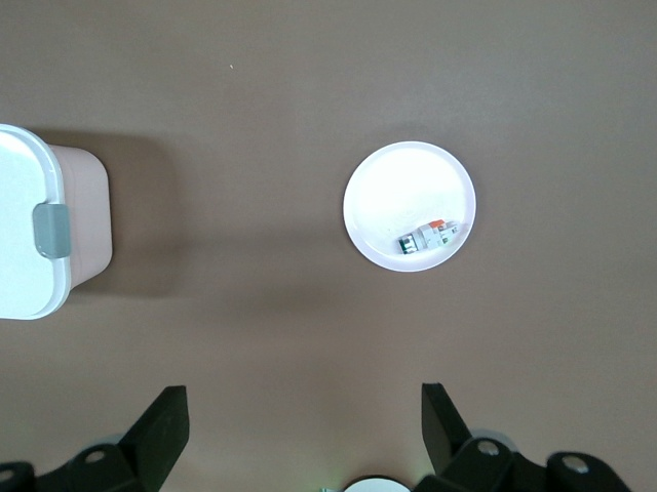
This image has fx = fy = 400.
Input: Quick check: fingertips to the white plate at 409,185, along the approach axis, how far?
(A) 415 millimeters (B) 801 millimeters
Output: A
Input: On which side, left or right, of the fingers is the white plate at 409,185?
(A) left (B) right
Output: B
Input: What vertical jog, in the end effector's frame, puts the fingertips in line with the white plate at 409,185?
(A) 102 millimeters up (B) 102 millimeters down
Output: A
